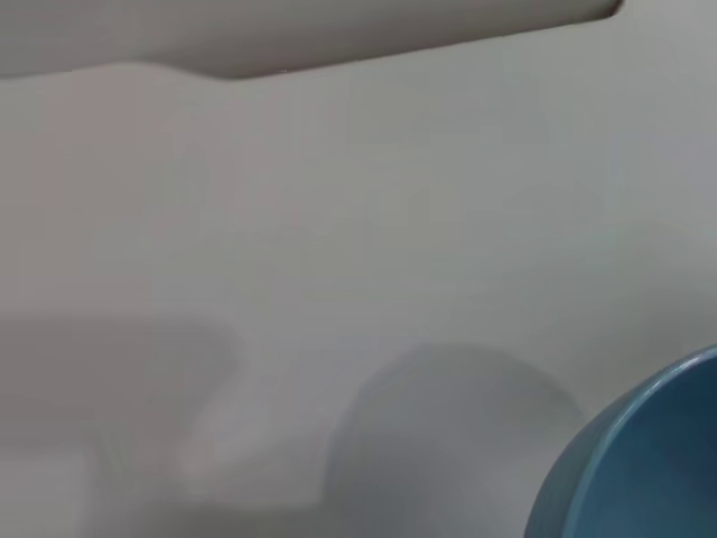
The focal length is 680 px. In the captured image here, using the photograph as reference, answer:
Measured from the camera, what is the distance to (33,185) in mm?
329

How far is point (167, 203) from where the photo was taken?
1.073 ft

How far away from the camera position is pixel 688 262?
38.4 cm

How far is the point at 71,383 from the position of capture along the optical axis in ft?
0.913

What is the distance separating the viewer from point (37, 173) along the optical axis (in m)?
0.333

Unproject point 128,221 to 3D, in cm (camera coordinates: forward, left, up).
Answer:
(32.2, 10.5, 2.4)

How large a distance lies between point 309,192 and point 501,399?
0.134 m

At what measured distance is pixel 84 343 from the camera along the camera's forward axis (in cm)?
28.9

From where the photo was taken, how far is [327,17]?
417 mm

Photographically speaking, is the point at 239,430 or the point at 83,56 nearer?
the point at 239,430

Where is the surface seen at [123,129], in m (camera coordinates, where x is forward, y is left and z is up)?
(0.349, 0.115, 0.073)

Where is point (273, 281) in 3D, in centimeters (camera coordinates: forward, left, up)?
(30.9, 3.5, -0.5)

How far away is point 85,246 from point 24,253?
0.026 metres

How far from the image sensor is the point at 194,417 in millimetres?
278

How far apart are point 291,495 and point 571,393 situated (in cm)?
13.9

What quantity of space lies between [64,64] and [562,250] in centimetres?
29.0

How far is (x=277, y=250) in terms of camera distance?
31.7 cm

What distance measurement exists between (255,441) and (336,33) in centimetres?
26.7

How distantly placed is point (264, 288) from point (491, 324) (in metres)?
0.110
